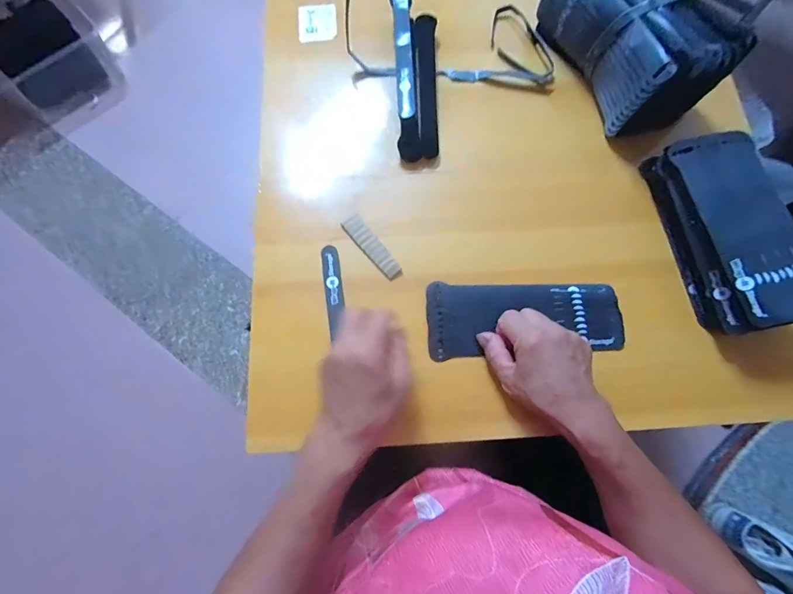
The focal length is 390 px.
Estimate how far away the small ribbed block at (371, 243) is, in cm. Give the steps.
Endpoints: (347, 218), (397, 277)
Physical size: about 8.6 cm
Apparent size = sqrt((397 - 347)^2 + (277 - 218)^2) = 77 px
Distance = focal length * physical size / apparent size = 390 * 8.6 / 77 = 43.6 cm
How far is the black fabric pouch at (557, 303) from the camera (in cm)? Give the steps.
Endpoints: (426, 322), (619, 310)
Physical size: about 20.1 cm
Apparent size = sqrt((619 - 426)^2 + (322 - 310)^2) = 193 px
Distance = focal length * physical size / apparent size = 390 * 20.1 / 193 = 40.6 cm
